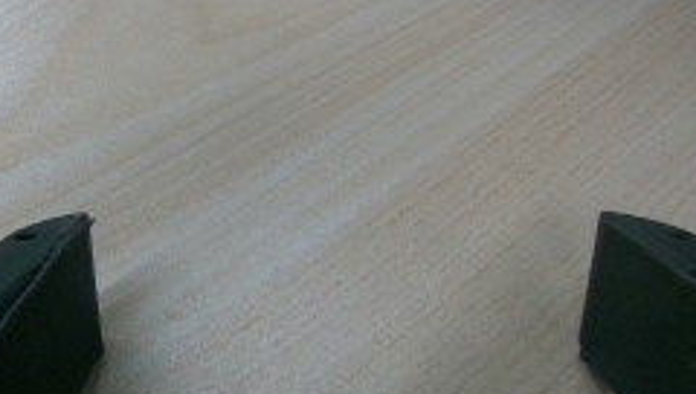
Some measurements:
Input: Depth estimate for point (491, 85), please. Give it in millimetres. Return JSON.
Output: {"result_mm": 134}
Input: How far off is point (398, 239) from whoever took this picture? Give it in millimetres. Return JSON.
Output: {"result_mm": 114}
Input: Where along the depth axis is point (27, 259), counting from the camera? Give it in millimetres. Return JSON.
Output: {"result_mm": 71}
